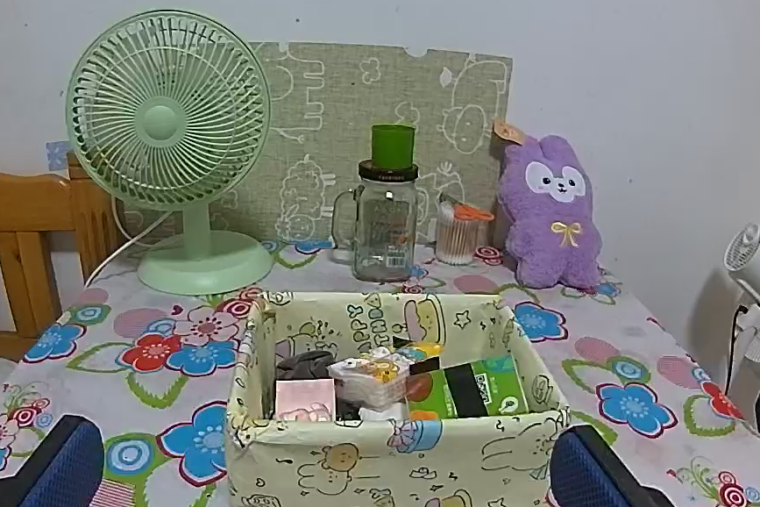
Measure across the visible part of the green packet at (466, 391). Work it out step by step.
Actual size ≈ 7.2 cm
Edge pixels: (407, 403), (521, 382)
Size in pixels = √((521 - 407)² + (403 - 382)²) = 116 px
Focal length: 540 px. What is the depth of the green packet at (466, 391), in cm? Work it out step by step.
Distance = focal length × actual size / size in pixels = 540 × 7.2 / 116 = 33.5 cm
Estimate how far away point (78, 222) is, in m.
0.744
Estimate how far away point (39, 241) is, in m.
0.766
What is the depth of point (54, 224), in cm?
75.0
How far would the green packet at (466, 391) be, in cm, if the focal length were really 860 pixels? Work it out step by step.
Distance = focal length × actual size / size in pixels = 860 × 7.2 / 116 = 53.4 cm
